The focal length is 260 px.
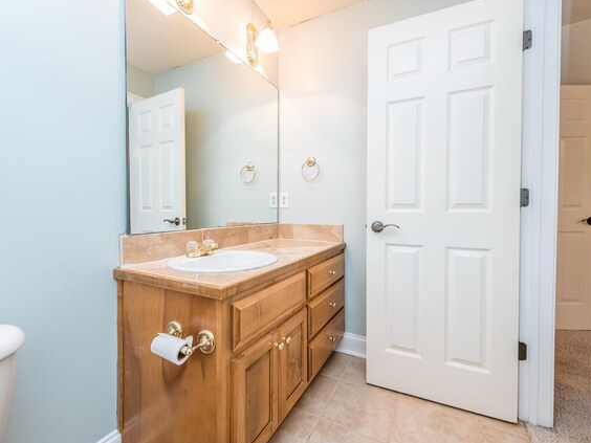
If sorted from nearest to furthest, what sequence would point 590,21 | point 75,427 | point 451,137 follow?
point 75,427 → point 451,137 → point 590,21

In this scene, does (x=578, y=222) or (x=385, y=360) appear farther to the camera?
(x=578, y=222)

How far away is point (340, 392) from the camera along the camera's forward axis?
1.44 metres

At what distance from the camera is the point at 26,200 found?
2.67 feet

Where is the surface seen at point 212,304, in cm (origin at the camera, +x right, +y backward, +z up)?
(-25, -81, -25)

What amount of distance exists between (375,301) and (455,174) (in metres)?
0.79

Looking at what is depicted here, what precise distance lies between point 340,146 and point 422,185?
65cm

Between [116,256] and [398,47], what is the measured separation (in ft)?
5.48

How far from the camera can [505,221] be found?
1189mm

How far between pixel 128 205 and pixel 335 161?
4.09ft

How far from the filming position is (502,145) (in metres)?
1.19

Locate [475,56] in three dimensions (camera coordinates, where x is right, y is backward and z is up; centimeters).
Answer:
(86, -123, 79)

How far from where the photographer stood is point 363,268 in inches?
68.9

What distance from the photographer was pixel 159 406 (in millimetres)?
926

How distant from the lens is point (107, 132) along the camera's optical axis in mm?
998

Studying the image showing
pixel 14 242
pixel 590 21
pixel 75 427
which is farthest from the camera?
pixel 590 21

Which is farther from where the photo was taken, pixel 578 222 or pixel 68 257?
pixel 578 222

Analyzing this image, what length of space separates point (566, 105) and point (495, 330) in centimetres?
213

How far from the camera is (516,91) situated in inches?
45.6

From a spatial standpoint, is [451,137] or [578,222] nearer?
[451,137]

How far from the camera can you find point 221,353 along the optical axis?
2.62 feet

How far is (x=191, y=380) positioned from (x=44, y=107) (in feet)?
3.24

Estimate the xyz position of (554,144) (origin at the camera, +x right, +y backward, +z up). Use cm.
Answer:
(116, -113, 35)
